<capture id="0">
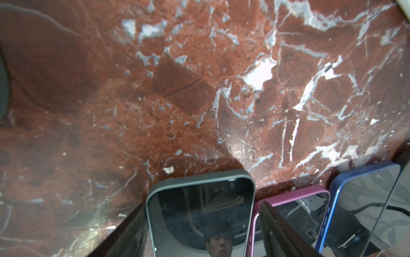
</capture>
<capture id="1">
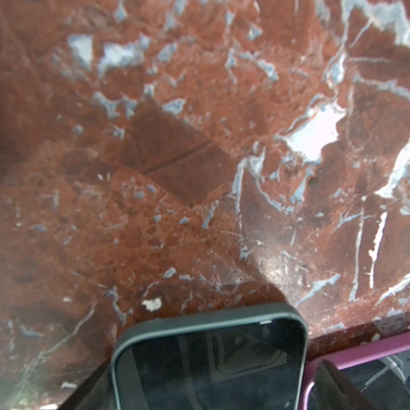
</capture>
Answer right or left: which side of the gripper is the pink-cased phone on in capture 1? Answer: Right.
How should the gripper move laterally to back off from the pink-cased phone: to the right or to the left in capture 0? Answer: Left.
